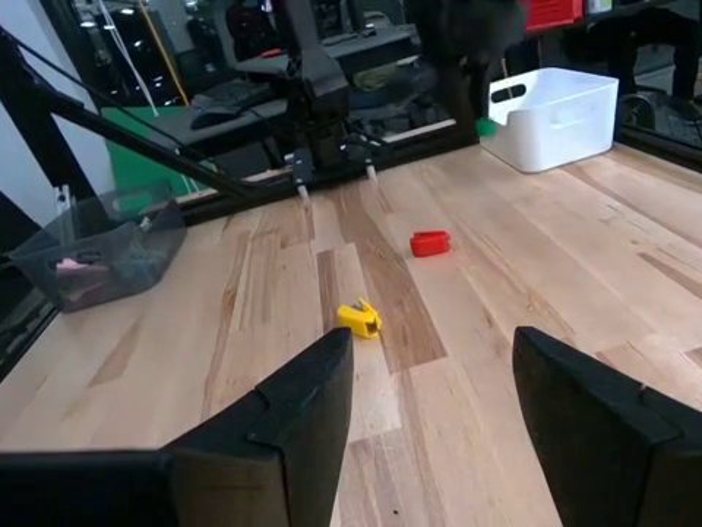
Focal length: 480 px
Operator: In this picture, how far from the camera is the spot at pixel (597,37)?
Robot: 265.8 centimeters
Operator: Is the spot at pixel (354,68) at less than 280 centimeters from the camera? Reply YES or NO.
Robot: YES
Operator: Could you estimate how far the spot at pixel (151,60) is from the camera?
Robot: 370.6 centimeters
